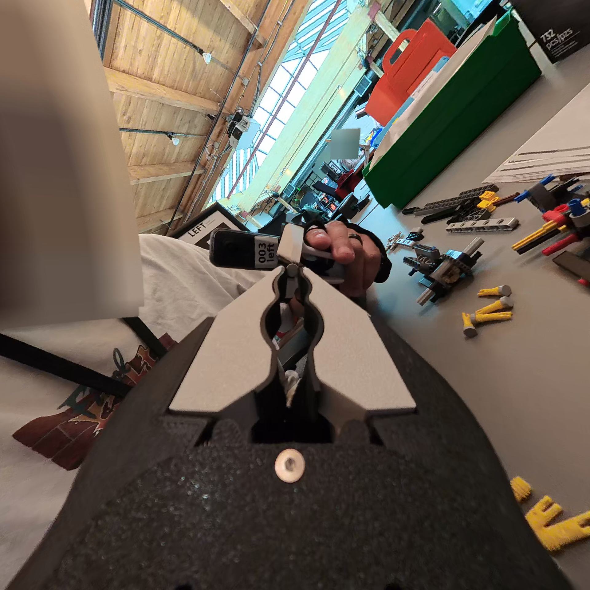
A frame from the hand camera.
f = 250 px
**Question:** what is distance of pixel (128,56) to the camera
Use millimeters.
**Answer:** Approx. 2754mm.

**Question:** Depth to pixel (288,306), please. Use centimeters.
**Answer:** Approx. 45cm.

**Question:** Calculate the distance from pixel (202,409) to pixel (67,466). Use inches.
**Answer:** Approx. 9in.

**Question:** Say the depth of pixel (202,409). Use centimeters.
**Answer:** Approx. 6cm.

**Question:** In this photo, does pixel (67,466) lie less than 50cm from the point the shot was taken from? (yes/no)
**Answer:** Yes.

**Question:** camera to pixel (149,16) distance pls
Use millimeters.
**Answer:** Approx. 2648mm.

